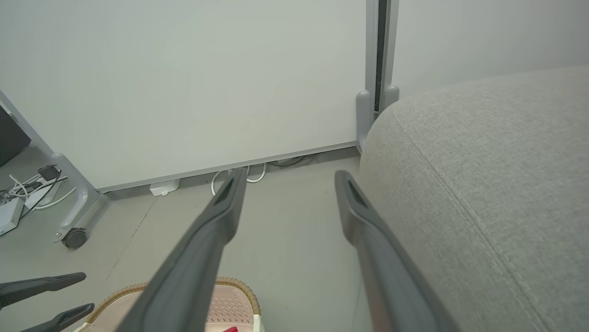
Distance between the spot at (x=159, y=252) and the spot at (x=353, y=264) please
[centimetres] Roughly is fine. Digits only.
52
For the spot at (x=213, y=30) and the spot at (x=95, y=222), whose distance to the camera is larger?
spot at (x=95, y=222)
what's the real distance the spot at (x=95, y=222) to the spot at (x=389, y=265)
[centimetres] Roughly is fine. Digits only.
101
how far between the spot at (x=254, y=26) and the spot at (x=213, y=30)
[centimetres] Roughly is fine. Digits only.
9
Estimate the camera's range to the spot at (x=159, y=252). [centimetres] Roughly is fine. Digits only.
61
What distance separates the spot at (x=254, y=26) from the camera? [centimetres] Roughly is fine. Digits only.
51
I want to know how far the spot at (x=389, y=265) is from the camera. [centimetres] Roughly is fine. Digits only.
6
